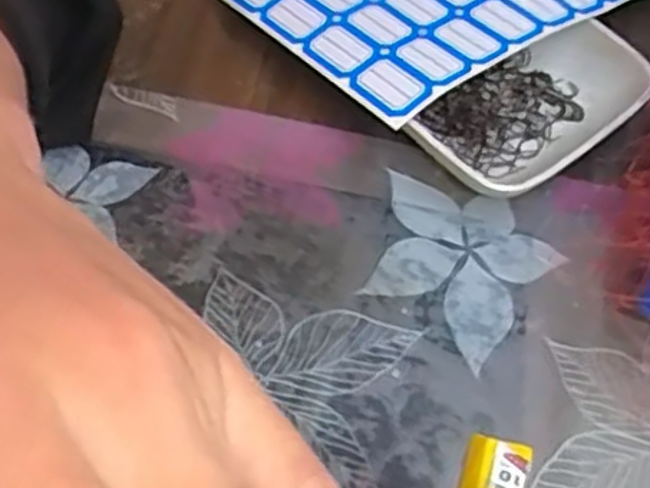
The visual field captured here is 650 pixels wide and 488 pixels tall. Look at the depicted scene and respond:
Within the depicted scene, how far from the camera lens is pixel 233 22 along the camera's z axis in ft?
1.17

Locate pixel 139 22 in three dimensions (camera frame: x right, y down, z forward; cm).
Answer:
(-7.9, -9.6, 36.4)

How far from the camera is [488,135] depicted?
33.3 cm

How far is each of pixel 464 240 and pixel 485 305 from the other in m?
0.03

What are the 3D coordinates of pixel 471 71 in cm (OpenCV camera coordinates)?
(5.4, -6.4, 31.1)

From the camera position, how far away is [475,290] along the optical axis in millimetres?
298

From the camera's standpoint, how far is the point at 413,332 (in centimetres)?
28.9

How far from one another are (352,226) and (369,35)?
3.00 inches

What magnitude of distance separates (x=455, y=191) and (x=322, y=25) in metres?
0.09

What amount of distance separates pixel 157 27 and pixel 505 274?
0.589 feet

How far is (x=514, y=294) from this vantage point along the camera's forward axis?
11.74 inches

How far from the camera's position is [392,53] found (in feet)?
1.05

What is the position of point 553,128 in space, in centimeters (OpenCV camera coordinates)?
(9.1, -4.7, 33.8)

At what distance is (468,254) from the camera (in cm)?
30.6

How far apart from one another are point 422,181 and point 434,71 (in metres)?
0.04

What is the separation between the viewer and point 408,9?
337 millimetres

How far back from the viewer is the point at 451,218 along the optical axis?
0.31 m
